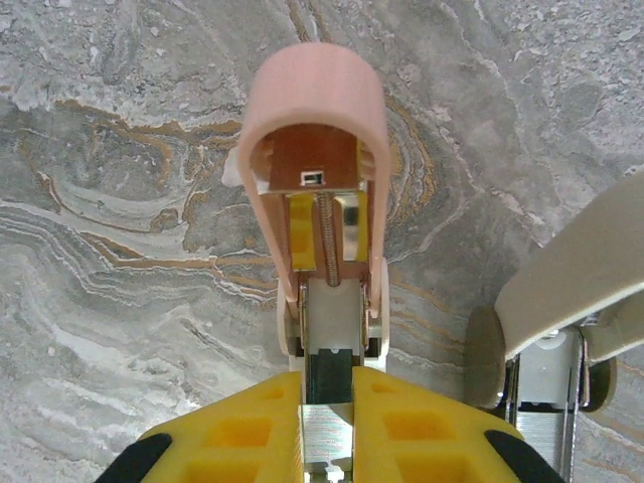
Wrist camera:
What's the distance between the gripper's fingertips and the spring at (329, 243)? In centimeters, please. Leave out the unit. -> 3.7
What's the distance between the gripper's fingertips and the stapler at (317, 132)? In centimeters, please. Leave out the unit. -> 6.2
